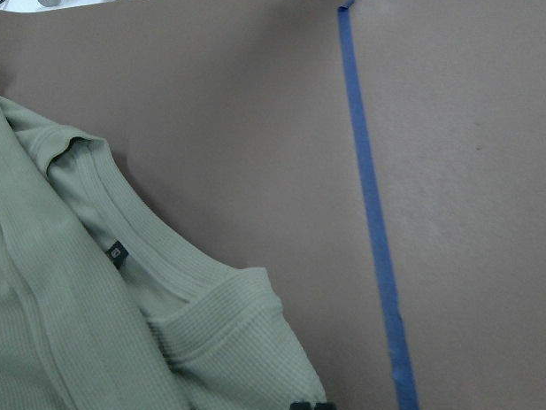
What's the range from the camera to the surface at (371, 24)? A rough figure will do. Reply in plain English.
The distance from the camera to the surface at (371, 24) is 34 cm.
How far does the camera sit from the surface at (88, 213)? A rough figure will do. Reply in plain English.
The distance between the lens and the surface at (88, 213) is 26 cm.
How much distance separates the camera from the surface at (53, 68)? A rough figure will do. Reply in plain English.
The surface at (53, 68) lies at roughly 37 cm from the camera.
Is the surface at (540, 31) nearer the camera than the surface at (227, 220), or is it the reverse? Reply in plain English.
The surface at (540, 31) and the surface at (227, 220) differ in depth, and the closer of them is the surface at (227, 220).
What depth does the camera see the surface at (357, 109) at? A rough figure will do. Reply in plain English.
The range from the camera to the surface at (357, 109) is 30 cm.
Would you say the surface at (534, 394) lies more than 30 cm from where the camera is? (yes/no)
No
